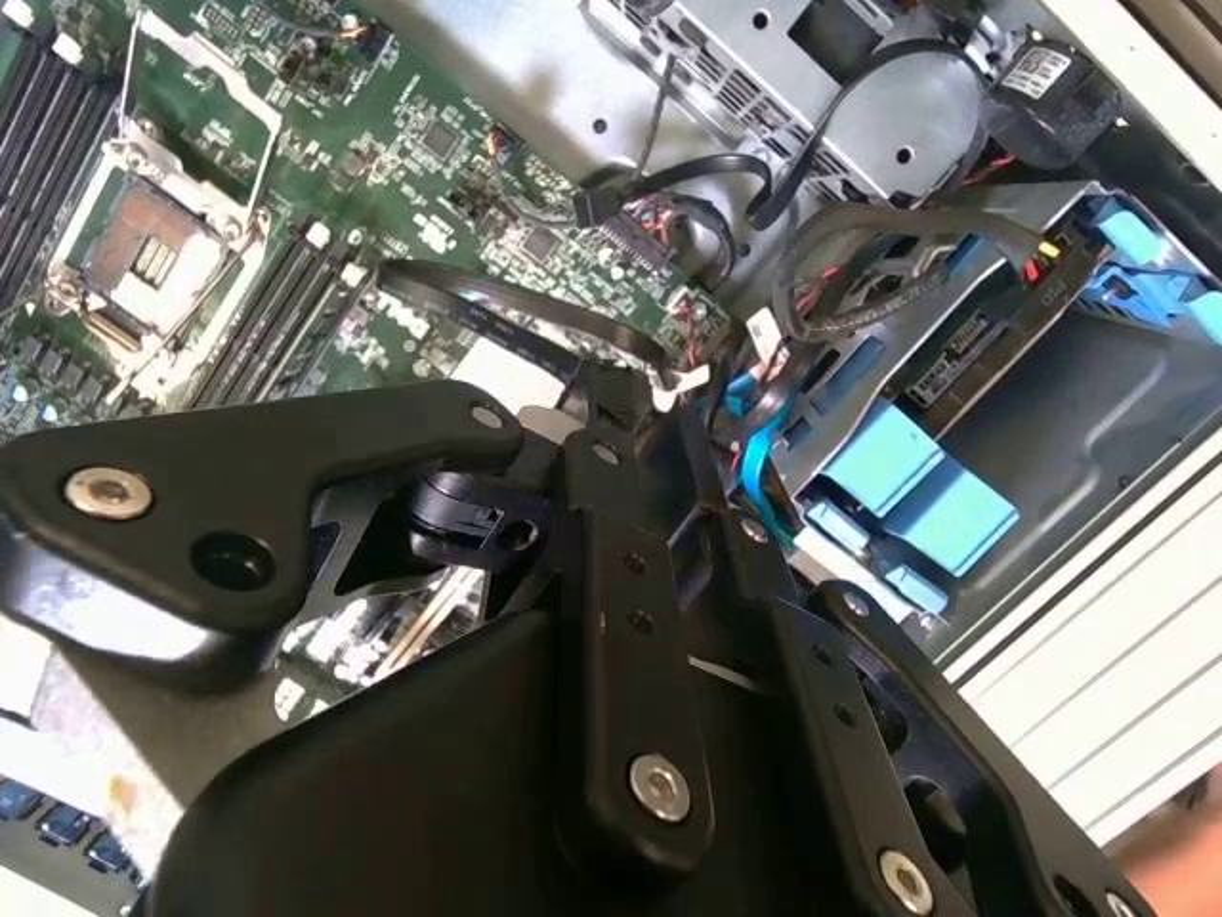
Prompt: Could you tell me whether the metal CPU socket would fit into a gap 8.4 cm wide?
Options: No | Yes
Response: Yes

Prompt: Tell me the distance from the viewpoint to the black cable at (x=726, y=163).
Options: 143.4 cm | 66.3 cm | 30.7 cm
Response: 30.7 cm

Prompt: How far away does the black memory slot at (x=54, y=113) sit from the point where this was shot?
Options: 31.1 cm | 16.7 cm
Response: 31.1 cm

